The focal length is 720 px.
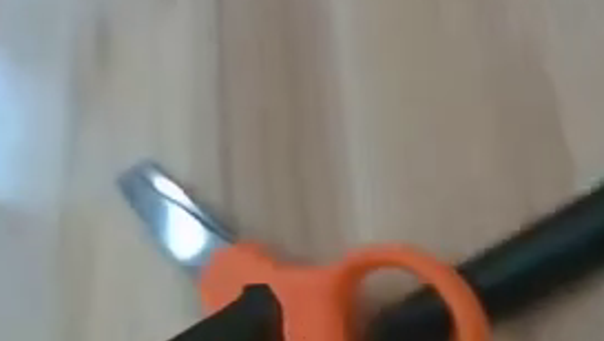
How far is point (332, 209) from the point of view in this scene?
5.84 inches

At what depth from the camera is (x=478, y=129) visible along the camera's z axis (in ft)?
0.443

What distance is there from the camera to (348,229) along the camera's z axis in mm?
144

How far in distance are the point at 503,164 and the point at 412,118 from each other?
23 mm

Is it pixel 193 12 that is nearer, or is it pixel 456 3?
pixel 456 3

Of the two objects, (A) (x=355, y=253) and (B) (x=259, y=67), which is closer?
(A) (x=355, y=253)

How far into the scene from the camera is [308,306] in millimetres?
131

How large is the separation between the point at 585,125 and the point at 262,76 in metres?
0.080

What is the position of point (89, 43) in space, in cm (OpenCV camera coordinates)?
(-6.0, -3.7, 22.1)

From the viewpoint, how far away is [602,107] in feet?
0.400

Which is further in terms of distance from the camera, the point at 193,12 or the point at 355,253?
the point at 193,12

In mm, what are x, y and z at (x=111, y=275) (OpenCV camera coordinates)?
(-44, 25, 179)

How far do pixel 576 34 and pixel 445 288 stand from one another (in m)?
0.055

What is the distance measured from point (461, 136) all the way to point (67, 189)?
0.113 m

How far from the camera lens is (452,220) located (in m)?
0.131

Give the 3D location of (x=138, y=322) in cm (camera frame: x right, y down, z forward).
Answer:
(-3.6, 3.4, 16.9)

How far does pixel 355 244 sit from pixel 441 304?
2.7 centimetres

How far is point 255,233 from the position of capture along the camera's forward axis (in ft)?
0.519

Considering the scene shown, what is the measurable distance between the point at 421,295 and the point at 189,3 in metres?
0.115

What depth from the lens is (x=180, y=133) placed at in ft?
0.602

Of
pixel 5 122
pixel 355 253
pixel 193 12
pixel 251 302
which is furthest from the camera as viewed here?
pixel 5 122

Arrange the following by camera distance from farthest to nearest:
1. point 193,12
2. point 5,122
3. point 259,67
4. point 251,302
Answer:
point 5,122
point 193,12
point 259,67
point 251,302

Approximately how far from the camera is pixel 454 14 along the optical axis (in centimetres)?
14.8
